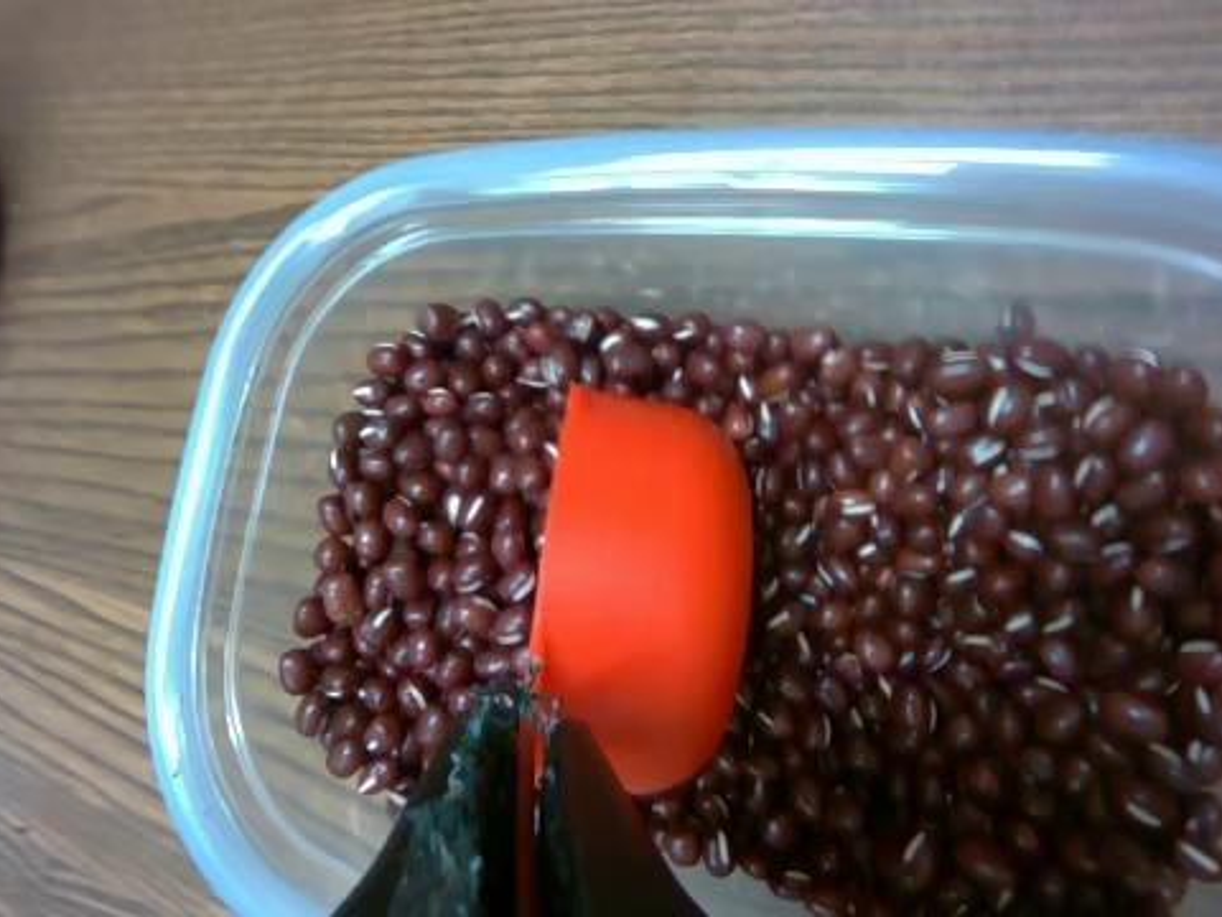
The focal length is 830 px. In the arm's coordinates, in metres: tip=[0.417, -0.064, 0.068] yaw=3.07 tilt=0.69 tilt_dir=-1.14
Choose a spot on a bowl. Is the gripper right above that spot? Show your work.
Bowl: pixel (1179, 250)
Going straight down, the gripper lands at: (598, 730)
Error right in the picture: about 0.089 m
Error up in the picture: about 0.078 m
Picture right, in the arm's axes = (cos(yaw), sin(yaw)) = (cos(3.07), sin(3.07)) = (-0.997, 0.072)
Picture up, in the arm's axes = (-sin(yaw), cos(yaw)) = (-0.072, -0.997)
Move = error right * picture right + error up * picture up = 0.089 * (-0.997, 0.072) + 0.078 * (-0.072, -0.997) = (-0.094, -0.071) m
Goal = tip + move = (0.417, -0.064) + (-0.094, -0.071) = (0.323, -0.135) m
Length of the move = sqrt((-0.094)^2 + (-0.071)^2) = 0.118 m
Lined up (within 0.02 m)? 0.118 >= 0.02, so no
